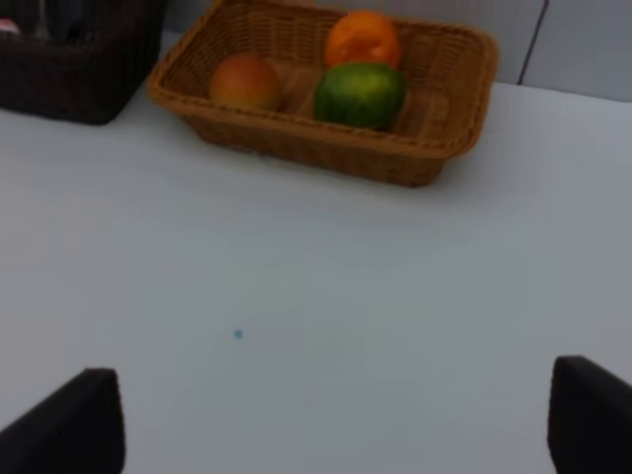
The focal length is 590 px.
In this image, the green fruit near (358, 94) sits on the gripper's right.
In the pointing direction, the distance still to close between the jaws and the green fruit near (358, 94) is 43.1cm.
